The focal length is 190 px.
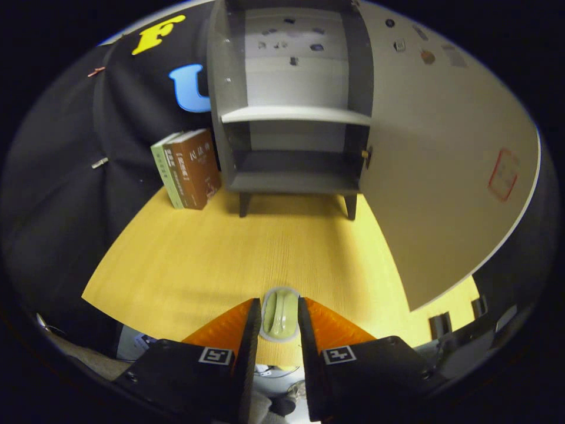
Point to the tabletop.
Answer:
[253,253]

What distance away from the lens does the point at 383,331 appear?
0.262 meters

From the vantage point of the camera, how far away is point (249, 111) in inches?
15.68

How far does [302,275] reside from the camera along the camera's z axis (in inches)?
15.24

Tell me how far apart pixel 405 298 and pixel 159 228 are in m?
0.678

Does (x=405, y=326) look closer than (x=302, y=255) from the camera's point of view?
Yes

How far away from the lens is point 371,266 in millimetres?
395

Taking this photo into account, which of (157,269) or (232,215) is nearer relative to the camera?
(157,269)

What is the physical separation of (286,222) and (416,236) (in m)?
0.355

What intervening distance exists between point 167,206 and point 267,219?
35.8cm

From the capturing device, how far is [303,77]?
46.1cm

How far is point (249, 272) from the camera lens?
1.286ft

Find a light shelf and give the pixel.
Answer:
[297,113]

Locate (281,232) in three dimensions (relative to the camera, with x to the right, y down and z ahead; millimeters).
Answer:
(-4, 60, 492)

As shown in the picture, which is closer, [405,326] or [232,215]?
[405,326]

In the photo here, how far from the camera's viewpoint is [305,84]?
1.576 feet

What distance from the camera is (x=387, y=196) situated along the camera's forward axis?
28.8 cm

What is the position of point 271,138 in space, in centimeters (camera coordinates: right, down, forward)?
(-3.9, -29.2, 62.7)

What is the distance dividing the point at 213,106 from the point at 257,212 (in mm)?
345
